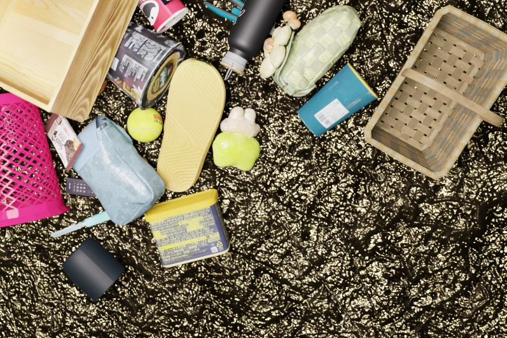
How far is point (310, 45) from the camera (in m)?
0.923
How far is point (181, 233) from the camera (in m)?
1.042
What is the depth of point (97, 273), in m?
1.083
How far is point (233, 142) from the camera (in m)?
1.027
